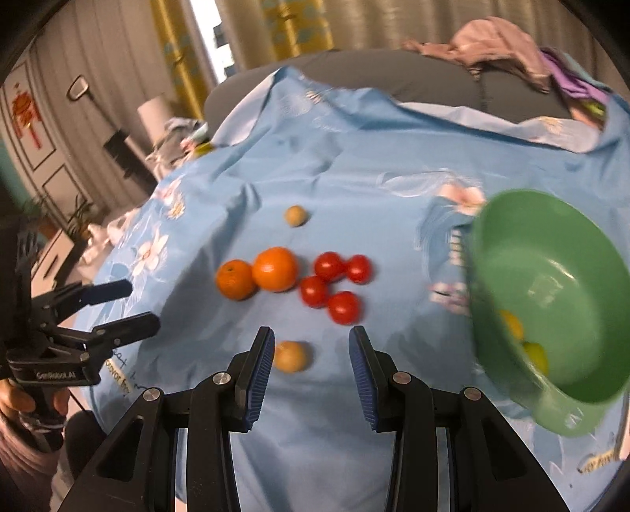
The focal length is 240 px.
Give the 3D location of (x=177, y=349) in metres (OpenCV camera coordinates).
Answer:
(-0.143, 0.082, 0.215)

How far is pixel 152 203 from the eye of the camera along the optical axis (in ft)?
1.366

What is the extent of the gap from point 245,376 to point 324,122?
580 mm

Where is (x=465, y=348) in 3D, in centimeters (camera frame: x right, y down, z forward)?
(10.5, 5.4, 13.8)

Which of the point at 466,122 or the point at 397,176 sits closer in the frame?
the point at 397,176

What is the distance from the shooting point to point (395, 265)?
0.771 ft

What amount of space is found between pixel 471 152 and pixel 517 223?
0.256 m

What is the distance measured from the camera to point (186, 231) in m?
0.351

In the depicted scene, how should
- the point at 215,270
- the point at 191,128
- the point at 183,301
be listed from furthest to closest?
the point at 191,128, the point at 215,270, the point at 183,301

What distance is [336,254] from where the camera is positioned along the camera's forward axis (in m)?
0.230

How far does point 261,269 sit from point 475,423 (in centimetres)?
20.8

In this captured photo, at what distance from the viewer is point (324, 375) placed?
178mm

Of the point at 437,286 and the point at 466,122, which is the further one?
the point at 466,122

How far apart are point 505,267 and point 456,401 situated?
0.643ft

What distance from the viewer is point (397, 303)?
0.207m

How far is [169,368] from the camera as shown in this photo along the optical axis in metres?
0.195

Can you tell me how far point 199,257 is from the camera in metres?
0.266
